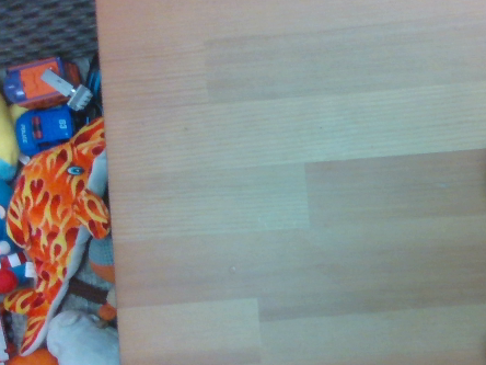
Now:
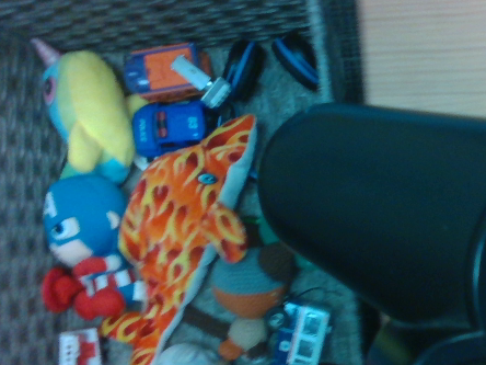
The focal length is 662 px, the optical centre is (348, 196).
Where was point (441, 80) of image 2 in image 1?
[153, 98]
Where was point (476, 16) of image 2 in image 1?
[172, 57]
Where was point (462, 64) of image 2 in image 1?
[165, 87]
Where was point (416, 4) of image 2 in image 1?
[134, 50]
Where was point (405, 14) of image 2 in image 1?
[127, 57]
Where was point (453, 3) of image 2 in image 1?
[158, 49]
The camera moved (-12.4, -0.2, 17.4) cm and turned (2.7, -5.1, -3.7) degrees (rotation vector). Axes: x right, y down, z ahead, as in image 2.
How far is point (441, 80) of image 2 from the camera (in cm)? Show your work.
Same point in image 1: (153, 98)
Lens distortion: small
Corrected for the turn = (153, 98) rotated by (-2.7, 5.1, 3.7) degrees = (222, 121)
Shift in x = 222 − 441 = -219 px
Pixels from centre = 222 − 348 = -126 px
Depth = (focal length × move right − pixels from centre × move ahead) / shift = (662 × (-12.4) − (-126) × 17.4) / (-219) = (-8208.8 − (-2192.4)) / (-219) = -6016.4 / (-219) = 27.5 cm
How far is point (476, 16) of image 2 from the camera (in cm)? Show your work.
Same point in image 1: (172, 57)
Lens distortion: small
Corrected for the turn = (172, 57) rotated by (-2.7, 5.1, 3.7) degrees = (243, 83)
Shift in x = 243 − 476 = -233 px
Pixels from centre = 243 − 348 = -105 px
Depth = (focal length × move right − pixels from centre × move ahead) / shift = (662 × (-12.4) − (-105) × 17.4) / (-233) = (-8208.8 − (-1827)) / (-233) = -6381.8 / (-233) = 27.4 cm
